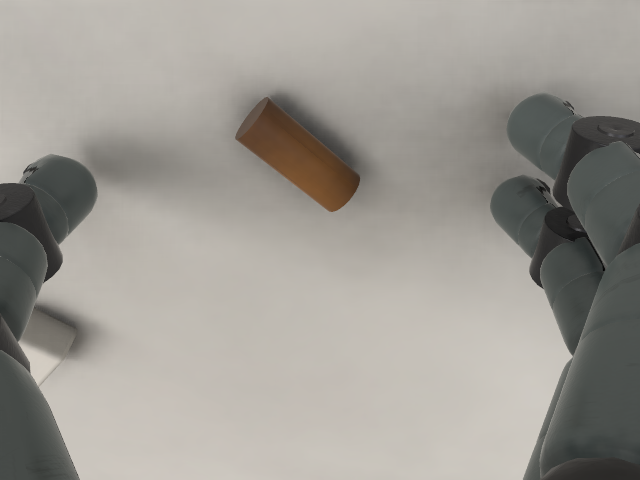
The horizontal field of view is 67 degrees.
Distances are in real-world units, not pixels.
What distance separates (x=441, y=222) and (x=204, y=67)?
0.087m

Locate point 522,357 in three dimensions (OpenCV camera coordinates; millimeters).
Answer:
(84, 49, 200)

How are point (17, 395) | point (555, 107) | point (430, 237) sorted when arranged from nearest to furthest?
point (17, 395) → point (555, 107) → point (430, 237)

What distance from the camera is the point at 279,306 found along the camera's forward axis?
6.98 inches

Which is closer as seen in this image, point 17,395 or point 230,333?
point 17,395

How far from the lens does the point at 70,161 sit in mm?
121

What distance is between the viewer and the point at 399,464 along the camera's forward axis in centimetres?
24.7

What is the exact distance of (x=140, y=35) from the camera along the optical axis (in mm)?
120

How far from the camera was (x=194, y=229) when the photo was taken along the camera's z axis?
0.156 metres

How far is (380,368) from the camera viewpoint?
201mm

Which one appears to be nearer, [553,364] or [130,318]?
[130,318]

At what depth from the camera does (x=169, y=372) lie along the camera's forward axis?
0.197 m

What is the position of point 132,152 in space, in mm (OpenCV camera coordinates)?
(-54, -25, 139)

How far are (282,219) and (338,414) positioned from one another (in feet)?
0.359

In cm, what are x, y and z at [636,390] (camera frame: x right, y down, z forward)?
(3.1, 1.5, 4.7)

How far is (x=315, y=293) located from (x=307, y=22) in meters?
0.092

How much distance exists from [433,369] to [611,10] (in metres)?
0.141

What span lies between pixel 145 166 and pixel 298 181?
0.047m

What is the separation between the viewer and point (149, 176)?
144 millimetres

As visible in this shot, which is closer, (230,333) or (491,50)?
(491,50)

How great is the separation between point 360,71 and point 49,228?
0.086 metres

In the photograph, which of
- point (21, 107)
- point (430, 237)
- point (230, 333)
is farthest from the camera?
point (230, 333)

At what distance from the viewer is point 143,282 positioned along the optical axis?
0.551ft
